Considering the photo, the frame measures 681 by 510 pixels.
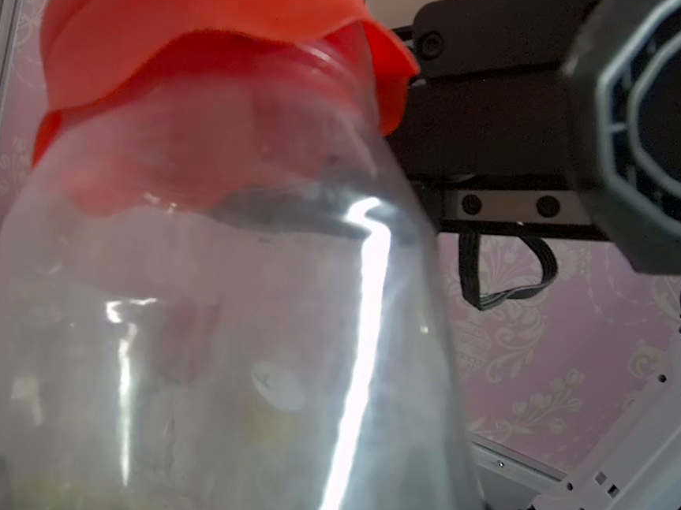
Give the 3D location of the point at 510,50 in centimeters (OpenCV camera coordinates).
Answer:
(4.3, -5.2, 15.0)

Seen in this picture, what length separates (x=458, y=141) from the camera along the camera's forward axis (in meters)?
0.168

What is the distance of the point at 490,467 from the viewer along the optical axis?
0.853 metres

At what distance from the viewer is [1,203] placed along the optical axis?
73.5cm

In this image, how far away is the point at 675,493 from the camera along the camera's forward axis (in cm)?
49.0

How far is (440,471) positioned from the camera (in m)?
0.072

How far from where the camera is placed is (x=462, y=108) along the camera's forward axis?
165 mm

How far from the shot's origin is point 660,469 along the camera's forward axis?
19.10 inches

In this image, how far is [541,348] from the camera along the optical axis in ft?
2.768

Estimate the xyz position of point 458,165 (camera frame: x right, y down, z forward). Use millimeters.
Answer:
(33, -26, 170)

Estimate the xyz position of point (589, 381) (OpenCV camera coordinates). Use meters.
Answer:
(0.320, 0.152, 0.863)

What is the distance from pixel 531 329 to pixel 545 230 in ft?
2.270

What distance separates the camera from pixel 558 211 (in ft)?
0.550
